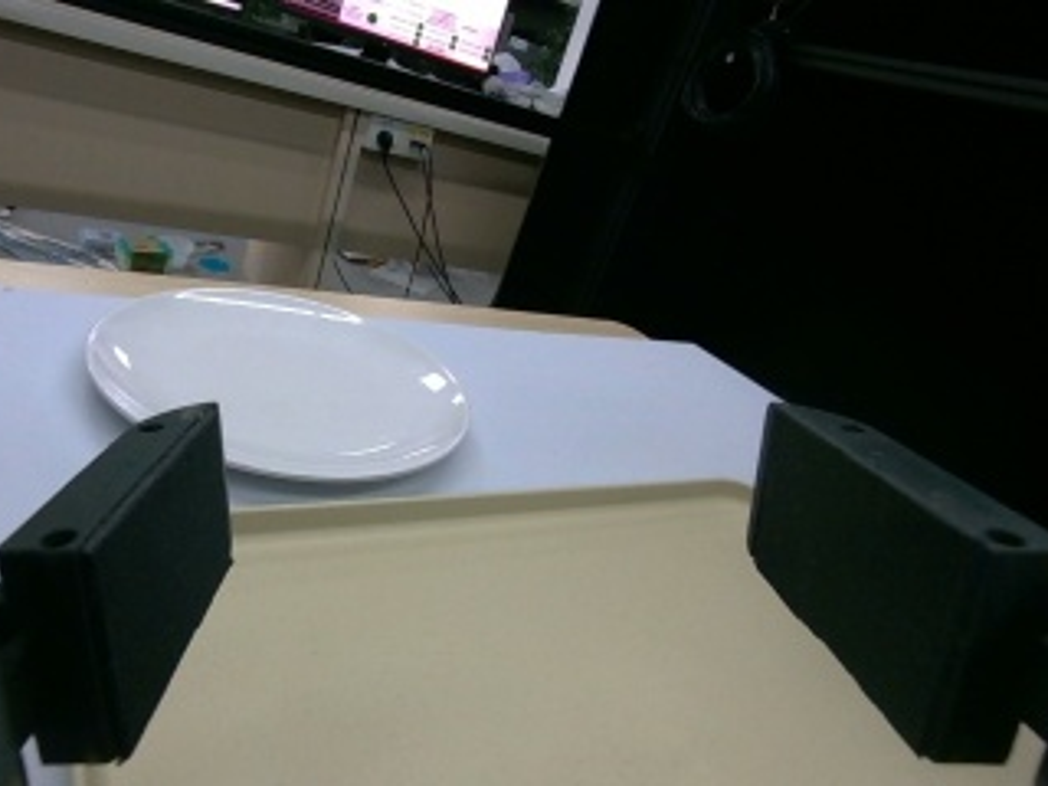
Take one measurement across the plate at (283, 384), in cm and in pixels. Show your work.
Real size ≈ 20.0 cm
Opposite edges: (85, 342), (466, 427)
Size in pixels = √((466 - 85)² + (427 - 342)²) = 390 px
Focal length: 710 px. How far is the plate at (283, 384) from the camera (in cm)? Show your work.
Distance from the camera = focal length · real size / size in pixels = 710 · 20.0 / 390 = 36.4 cm
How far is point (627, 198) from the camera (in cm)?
141.0
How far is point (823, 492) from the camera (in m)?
0.09
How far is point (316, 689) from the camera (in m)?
0.23
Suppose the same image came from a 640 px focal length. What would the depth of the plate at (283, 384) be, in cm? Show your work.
Distance from the camera = focal length · real size / size in pixels = 640 · 20.0 / 390 = 32.8 cm
